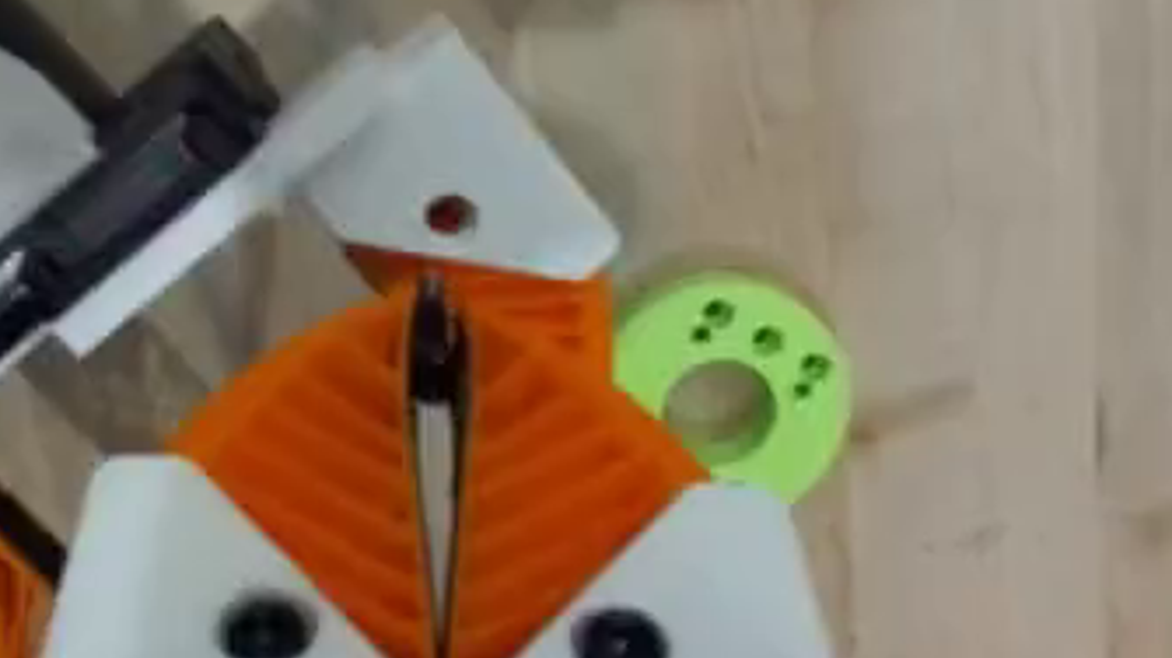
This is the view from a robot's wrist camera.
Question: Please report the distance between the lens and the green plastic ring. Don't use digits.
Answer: sixteen inches

